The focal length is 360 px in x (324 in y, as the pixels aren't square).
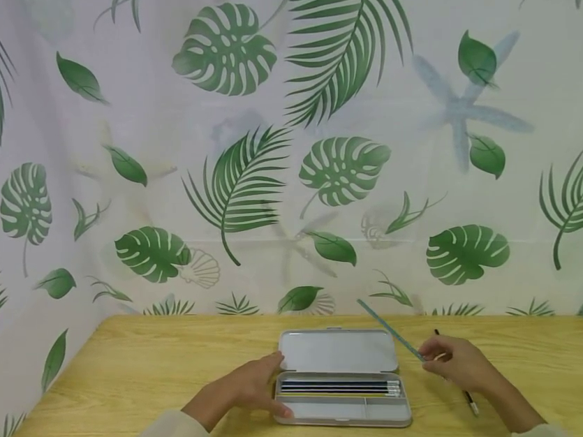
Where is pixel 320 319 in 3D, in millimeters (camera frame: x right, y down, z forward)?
(61, 233, 748)

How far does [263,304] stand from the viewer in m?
0.756

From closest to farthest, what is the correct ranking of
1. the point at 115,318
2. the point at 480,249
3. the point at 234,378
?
the point at 234,378
the point at 480,249
the point at 115,318

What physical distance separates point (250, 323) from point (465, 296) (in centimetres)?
43.3

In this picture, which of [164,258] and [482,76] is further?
[164,258]

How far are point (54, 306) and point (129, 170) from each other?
0.280m

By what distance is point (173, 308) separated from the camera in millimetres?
770

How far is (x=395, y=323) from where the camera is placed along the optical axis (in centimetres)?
73.0

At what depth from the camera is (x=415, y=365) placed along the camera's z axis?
59.9 centimetres

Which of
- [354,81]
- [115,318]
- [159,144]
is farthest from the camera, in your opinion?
[115,318]

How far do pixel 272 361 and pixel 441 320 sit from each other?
0.368 m

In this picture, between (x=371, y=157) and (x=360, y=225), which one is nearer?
(x=371, y=157)

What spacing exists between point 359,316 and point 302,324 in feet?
0.406

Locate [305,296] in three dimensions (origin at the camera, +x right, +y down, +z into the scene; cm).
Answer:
(2.9, 17.6, 73.4)

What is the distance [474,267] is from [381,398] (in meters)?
0.316

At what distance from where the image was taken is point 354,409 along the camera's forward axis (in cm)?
53.3

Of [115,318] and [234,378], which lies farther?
[115,318]

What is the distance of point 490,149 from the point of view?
57.5 cm

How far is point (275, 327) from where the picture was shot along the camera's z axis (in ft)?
2.377

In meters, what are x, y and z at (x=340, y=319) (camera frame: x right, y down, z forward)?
(0.102, 0.233, 0.747)

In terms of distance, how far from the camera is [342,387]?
575mm

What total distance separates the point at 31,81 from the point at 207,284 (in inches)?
18.94

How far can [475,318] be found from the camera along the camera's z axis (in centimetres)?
72.6
